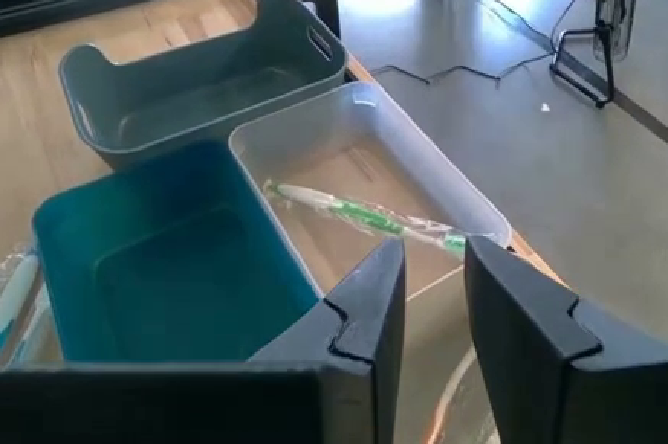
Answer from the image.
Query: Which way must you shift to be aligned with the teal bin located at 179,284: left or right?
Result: left
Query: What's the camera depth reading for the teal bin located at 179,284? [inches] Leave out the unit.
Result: 13.8
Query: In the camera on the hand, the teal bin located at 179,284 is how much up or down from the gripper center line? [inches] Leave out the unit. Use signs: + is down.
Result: +5.7
